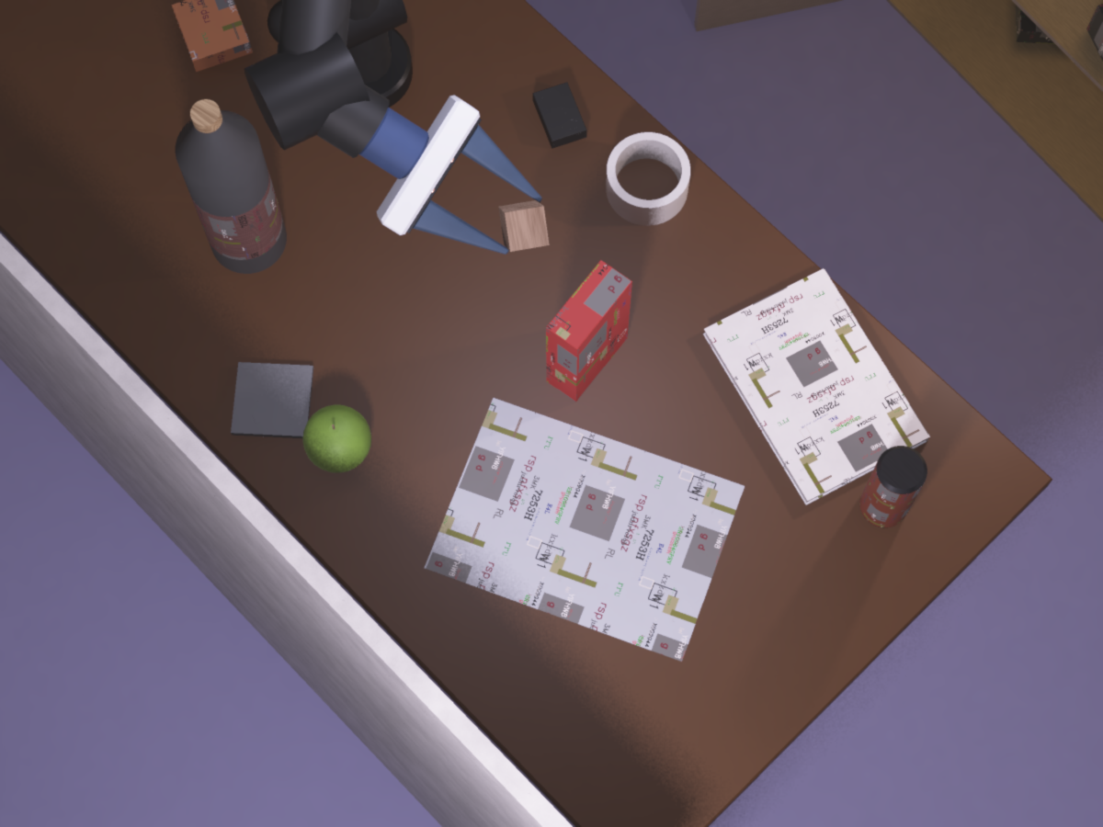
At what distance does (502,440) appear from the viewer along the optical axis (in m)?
2.307

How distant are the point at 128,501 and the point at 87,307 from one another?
95.6 cm

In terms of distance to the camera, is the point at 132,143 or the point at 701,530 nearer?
the point at 701,530

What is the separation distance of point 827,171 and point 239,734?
1.326m

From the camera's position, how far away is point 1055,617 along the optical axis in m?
3.205

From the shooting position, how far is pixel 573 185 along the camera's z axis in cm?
241.0

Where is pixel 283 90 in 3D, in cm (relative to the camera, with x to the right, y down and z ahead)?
(-24.4, -29.4, 189.0)

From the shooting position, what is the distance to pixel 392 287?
2.369 metres

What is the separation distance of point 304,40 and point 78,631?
154.9 centimetres

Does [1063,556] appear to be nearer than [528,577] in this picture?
No

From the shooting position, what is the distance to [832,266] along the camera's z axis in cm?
340.0

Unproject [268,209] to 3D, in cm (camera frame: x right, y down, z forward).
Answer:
(-30.9, -22.4, 227.0)

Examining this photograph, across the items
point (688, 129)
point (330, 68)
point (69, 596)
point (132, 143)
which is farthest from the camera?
point (688, 129)

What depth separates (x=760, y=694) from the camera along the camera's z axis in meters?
2.213

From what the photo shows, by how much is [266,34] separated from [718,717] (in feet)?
3.186

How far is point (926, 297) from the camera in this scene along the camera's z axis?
338.1 centimetres

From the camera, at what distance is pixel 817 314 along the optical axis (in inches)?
92.07
